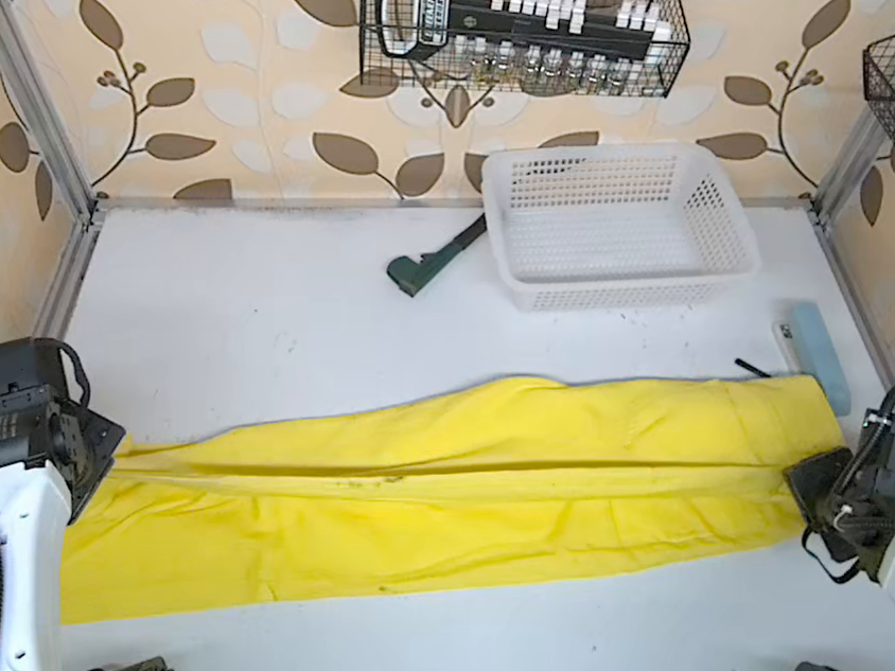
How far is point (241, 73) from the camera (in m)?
1.08
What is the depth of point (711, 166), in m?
1.16
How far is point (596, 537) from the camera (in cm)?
88.4
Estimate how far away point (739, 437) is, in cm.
91.3
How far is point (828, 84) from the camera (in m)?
1.09
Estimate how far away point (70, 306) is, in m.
1.12
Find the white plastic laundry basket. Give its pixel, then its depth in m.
(613, 226), 1.207 m
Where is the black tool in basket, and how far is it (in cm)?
(421, 13), 86.6 cm
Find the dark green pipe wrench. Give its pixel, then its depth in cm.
(409, 274), 113.1 cm
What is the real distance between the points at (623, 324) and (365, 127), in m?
0.47
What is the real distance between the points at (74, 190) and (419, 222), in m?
0.54
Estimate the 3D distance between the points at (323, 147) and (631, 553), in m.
0.70
